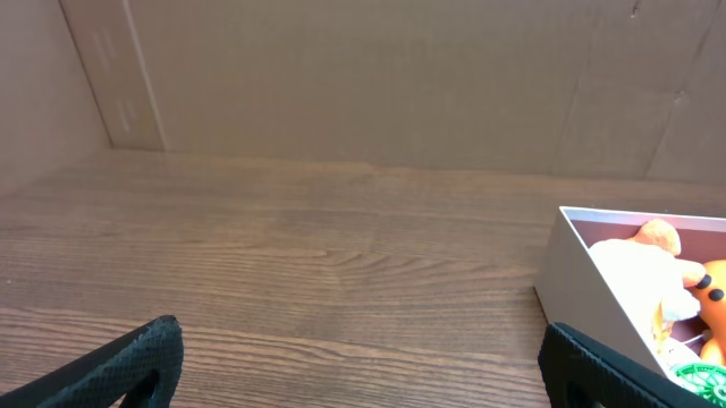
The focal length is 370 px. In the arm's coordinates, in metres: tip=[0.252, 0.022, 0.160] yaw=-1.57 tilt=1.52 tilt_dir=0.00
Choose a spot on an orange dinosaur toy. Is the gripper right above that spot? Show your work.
Orange dinosaur toy: pixel (709, 289)
Where the gripper would land: below the picture
Offset right in the picture: about 0.282 m
Offset up in the picture: about 0.158 m
Picture right, in the arm's axes = (cos(yaw), sin(yaw)) = (cos(-1.57), sin(-1.57)) = (0.001, -1.000)
Picture up, in the arm's axes = (-sin(yaw), cos(yaw)) = (1.000, 0.001)
Move = offset right * picture right + offset up * picture up = 0.282 * (0.001, -1.000) + 0.158 * (1.000, 0.001) = (0.158, -0.282) m
Goal = tip + move = (0.252, 0.022) + (0.158, -0.282) = (0.410, -0.260) m
Distance to move = sqrt(0.158^2 + (-0.282)^2) = 0.323 m
Lined up (within 0.02 m)? 0.323 >= 0.02, so no
